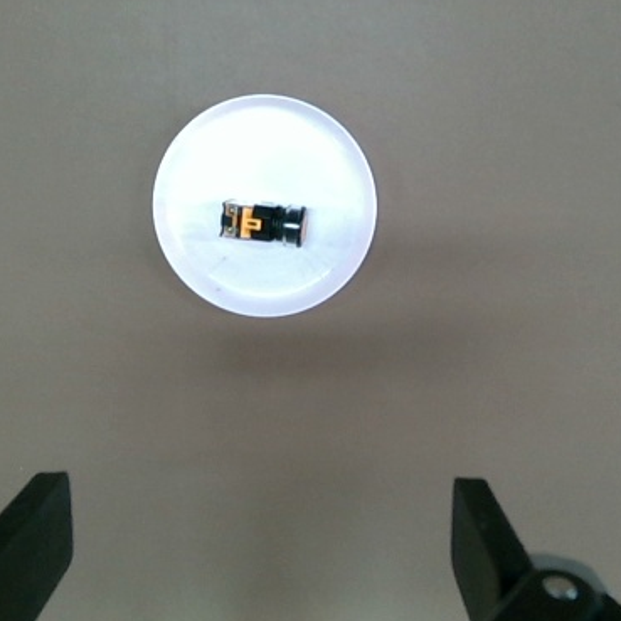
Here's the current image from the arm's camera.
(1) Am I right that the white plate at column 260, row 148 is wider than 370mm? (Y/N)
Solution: N
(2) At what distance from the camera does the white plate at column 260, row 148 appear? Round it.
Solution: About 0.54m from the camera.
